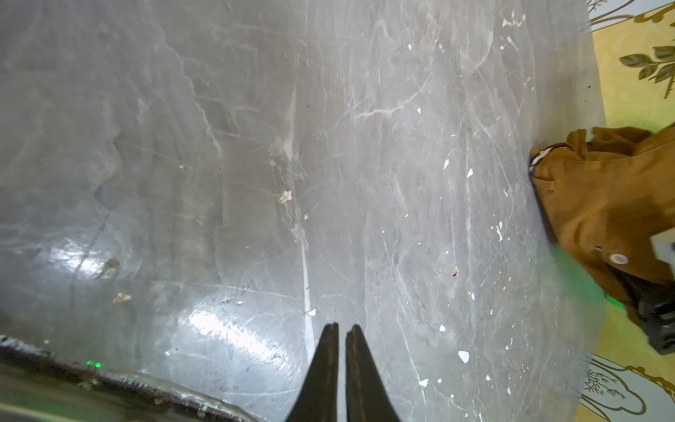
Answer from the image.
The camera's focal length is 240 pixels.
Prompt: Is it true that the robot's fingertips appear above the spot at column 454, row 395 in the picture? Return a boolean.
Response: True

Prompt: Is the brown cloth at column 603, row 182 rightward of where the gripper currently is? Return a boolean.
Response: True

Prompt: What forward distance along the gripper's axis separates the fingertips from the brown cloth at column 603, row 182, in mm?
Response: 209 mm

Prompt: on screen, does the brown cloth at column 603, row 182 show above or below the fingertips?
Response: Above

